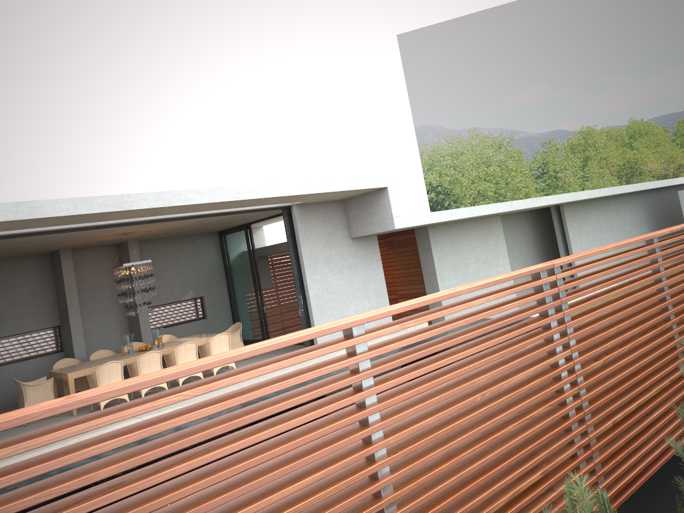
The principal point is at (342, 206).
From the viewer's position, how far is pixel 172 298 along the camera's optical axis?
619 inches

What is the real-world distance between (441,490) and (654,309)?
9.62ft

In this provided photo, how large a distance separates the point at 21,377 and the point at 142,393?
4.25 metres

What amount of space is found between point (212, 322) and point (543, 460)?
13570 millimetres

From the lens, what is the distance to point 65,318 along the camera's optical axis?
44.5ft

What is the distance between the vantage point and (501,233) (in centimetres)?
1753

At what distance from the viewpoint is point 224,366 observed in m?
13.2

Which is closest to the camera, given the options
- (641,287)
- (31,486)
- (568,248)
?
(31,486)

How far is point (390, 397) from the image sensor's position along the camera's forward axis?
299cm

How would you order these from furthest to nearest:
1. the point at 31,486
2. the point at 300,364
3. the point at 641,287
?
1. the point at 300,364
2. the point at 641,287
3. the point at 31,486

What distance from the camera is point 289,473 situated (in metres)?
2.50

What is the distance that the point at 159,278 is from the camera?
15.6 m

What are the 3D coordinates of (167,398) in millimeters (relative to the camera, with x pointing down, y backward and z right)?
(722, -2225, -658)

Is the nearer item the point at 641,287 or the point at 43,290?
the point at 641,287

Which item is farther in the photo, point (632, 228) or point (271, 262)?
point (632, 228)

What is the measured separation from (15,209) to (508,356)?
273 inches

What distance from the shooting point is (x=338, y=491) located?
8.68 feet

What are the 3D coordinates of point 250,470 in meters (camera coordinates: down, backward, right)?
(1.13, -2.53, -0.39)

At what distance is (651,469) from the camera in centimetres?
452

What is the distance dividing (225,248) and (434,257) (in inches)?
232

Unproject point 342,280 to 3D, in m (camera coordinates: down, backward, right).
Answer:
(1.67, -13.33, 0.01)

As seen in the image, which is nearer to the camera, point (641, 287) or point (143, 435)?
point (143, 435)

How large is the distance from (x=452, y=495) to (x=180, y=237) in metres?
14.0
